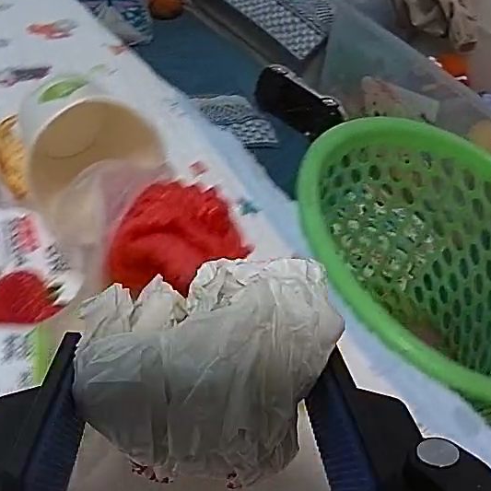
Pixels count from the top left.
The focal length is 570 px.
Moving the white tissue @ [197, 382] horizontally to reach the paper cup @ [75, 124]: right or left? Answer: Left
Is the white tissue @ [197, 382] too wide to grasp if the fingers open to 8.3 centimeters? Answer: Nope
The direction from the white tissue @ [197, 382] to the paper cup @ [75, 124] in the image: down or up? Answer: Up
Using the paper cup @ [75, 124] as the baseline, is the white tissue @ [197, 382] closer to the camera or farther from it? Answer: Closer
